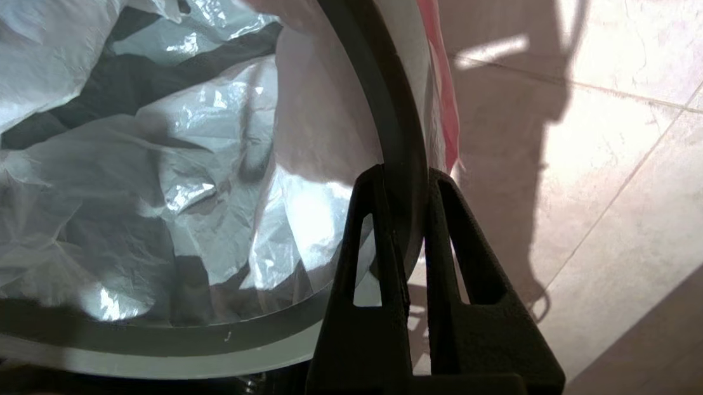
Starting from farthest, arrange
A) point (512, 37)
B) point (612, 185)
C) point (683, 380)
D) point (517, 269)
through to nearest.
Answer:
point (683, 380) > point (517, 269) > point (612, 185) > point (512, 37)

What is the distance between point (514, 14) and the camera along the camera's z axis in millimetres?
361

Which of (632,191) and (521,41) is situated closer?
(521,41)

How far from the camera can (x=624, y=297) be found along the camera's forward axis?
586mm

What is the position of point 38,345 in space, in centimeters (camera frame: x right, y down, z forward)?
(-15.9, 7.6, 21.7)

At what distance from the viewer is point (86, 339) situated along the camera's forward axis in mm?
221

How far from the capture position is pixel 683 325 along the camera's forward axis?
2.006 ft

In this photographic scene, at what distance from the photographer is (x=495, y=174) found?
0.475 meters

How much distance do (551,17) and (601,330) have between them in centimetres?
51.8

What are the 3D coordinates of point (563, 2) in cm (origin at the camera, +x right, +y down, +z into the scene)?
(18.7, -17.2, 35.1)

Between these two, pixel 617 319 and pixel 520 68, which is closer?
pixel 520 68

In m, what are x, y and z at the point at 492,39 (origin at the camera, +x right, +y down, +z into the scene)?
(0.133, -0.149, 0.379)

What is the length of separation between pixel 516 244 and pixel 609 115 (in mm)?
204

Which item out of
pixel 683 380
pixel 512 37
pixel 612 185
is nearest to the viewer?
pixel 512 37

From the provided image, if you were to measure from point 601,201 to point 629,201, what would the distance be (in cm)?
3.3

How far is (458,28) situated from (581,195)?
0.258 m

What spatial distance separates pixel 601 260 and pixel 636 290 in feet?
0.296

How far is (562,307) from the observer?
0.614 metres

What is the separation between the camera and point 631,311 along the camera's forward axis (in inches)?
23.80

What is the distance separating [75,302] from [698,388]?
3.194ft

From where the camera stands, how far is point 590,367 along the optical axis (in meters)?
0.707

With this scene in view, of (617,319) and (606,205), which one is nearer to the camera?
(606,205)

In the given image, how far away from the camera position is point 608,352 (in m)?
0.674
